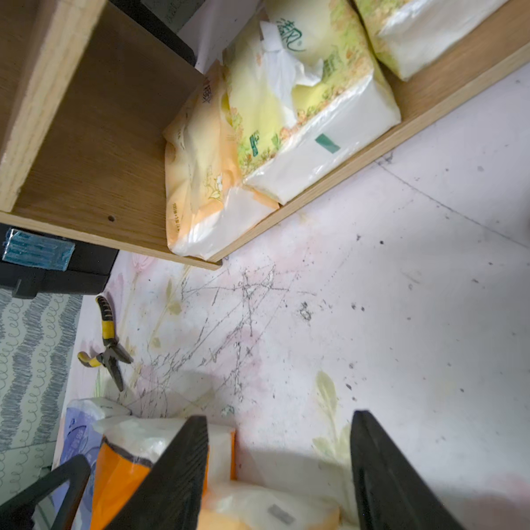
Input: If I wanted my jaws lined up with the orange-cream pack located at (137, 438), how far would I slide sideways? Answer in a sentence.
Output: Seen from the wrist camera, the orange-cream pack located at (137, 438) is offset from the fingertips by 4.1 inches left.
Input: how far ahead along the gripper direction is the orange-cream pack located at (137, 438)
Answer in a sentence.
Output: The fingertips would draw level with the orange-cream pack located at (137, 438) after a forward move of 3.1 inches.
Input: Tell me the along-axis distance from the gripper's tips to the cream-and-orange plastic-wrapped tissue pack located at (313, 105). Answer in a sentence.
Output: The approach depth from the fingertips to the cream-and-orange plastic-wrapped tissue pack located at (313, 105) is about 4.2 inches.
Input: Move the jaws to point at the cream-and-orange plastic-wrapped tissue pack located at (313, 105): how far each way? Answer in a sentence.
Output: To center the cream-and-orange plastic-wrapped tissue pack located at (313, 105) on the tool axis, the gripper moves 0.7 inches right and 3.4 inches up.
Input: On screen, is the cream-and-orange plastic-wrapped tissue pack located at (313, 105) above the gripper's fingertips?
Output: Yes.
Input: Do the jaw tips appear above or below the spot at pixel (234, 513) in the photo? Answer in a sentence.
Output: The jaw tips appear above the spot at pixel (234, 513) in the photo.
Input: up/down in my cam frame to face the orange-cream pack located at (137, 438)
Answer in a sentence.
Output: To point straight at the orange-cream pack located at (137, 438), the robot's hand shifts in its camera picture down.
